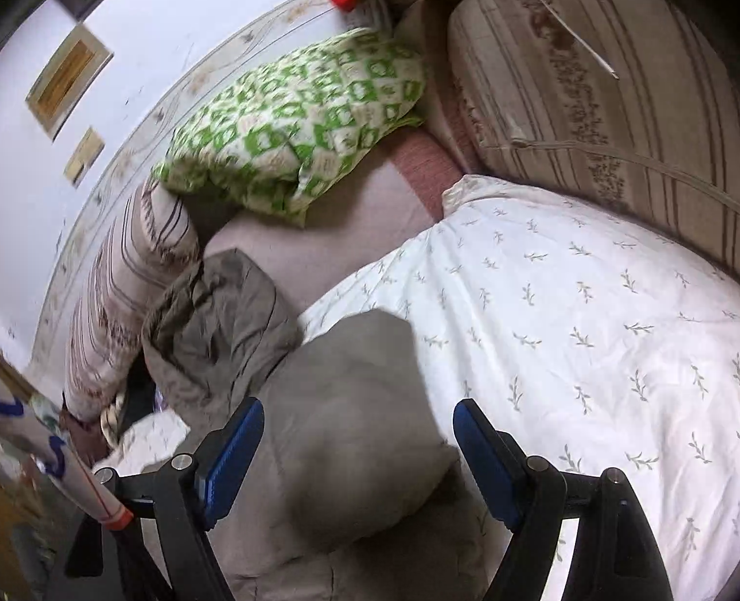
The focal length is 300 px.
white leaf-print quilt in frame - Y.
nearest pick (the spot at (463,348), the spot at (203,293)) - The spot at (463,348).
